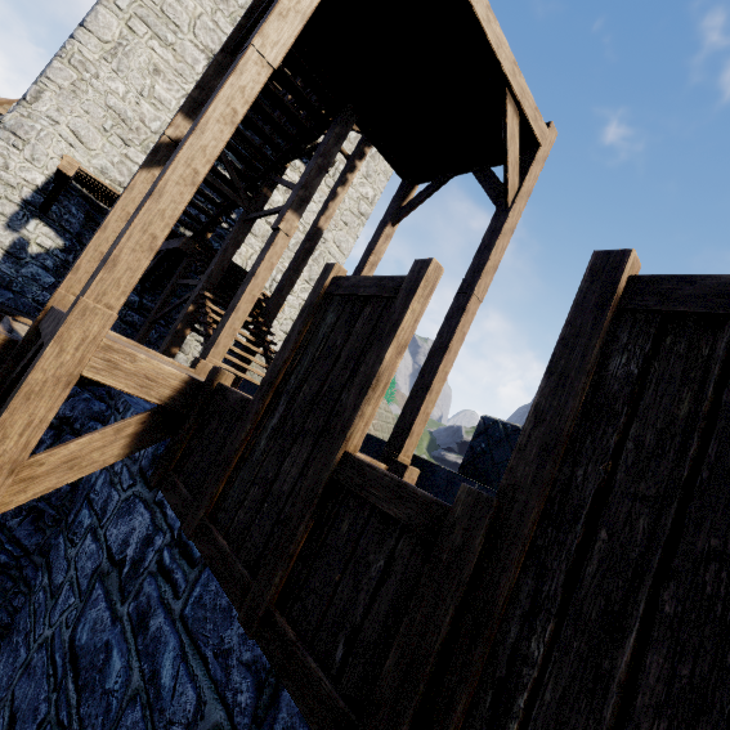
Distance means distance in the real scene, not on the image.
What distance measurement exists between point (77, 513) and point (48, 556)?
58cm

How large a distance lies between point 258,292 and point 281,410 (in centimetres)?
466

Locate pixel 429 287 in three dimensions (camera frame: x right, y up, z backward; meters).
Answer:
(0.39, 0.46, -2.41)

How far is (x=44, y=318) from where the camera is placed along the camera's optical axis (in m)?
5.23

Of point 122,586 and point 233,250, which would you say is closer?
point 122,586

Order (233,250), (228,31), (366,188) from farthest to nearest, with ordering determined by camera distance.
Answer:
(366,188)
(228,31)
(233,250)

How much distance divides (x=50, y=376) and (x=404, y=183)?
759 centimetres

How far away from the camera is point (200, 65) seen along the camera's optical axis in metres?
12.4

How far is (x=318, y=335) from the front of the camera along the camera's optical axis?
2975 millimetres

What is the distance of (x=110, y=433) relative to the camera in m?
3.47

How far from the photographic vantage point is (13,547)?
5.05 metres

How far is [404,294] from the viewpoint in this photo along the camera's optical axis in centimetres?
243

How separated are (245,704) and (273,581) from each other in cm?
55

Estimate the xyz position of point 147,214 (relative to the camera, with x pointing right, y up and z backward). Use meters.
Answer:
(-1.70, 1.18, -3.32)

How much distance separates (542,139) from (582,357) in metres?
6.31

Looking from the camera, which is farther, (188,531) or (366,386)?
(188,531)

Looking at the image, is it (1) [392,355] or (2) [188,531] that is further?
(2) [188,531]

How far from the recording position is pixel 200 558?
2792mm

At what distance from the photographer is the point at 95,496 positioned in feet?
15.4

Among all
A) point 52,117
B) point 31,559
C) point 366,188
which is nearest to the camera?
point 31,559

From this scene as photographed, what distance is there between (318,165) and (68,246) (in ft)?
25.7

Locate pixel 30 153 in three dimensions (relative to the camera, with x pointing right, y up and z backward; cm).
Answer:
(-785, 497, -1007)

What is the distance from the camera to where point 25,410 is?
305 cm
